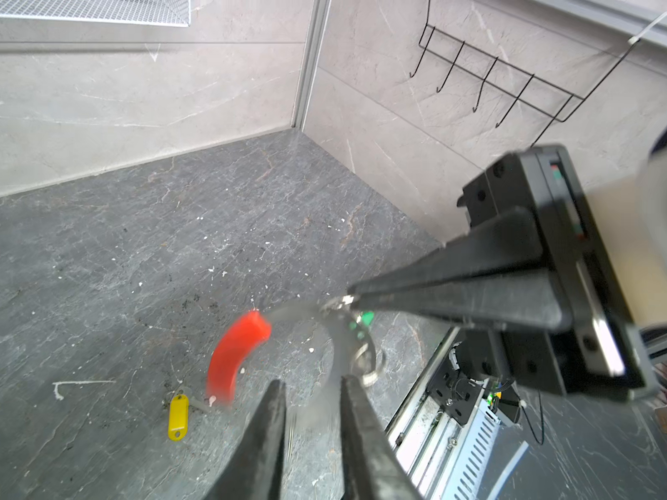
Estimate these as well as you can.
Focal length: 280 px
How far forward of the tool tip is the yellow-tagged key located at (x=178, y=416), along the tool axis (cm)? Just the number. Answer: 17
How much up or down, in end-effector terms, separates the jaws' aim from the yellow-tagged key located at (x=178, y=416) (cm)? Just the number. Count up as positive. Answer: -27
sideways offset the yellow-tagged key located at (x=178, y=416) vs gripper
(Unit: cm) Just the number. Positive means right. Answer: -17
